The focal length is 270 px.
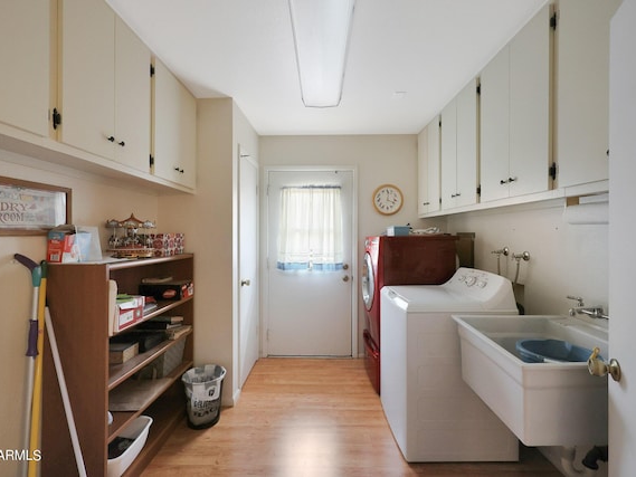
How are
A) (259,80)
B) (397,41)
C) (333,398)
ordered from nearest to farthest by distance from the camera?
(397,41) → (259,80) → (333,398)

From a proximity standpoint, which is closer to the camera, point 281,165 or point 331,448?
point 331,448

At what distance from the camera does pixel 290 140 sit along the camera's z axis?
2979mm

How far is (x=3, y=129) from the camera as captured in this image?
0.87 m

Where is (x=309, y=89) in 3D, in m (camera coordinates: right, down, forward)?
(-0.07, -1.08, 1.96)

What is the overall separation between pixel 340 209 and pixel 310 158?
26.1 inches

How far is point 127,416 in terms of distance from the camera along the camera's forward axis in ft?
4.72

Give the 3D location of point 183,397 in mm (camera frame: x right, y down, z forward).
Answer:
(-1030, 1219, 2072)

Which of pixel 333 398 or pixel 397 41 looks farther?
pixel 333 398

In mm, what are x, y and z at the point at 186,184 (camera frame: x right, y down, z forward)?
(-974, -396, 1994)

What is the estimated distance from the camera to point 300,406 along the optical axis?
2.14 metres

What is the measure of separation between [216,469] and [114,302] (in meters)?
1.13

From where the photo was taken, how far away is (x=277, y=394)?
2.28 metres

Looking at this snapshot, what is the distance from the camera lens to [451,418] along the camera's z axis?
1585mm

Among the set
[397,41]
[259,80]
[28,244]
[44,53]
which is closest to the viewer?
[44,53]

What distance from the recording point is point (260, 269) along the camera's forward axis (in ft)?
9.76

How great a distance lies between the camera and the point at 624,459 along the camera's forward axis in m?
0.76

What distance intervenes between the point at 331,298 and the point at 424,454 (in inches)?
62.3

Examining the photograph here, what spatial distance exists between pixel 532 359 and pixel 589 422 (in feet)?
0.79

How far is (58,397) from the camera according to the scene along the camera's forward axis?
4.06ft

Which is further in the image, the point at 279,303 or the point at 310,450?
the point at 279,303

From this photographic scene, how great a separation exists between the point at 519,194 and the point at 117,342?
241cm

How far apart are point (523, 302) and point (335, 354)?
1870 mm
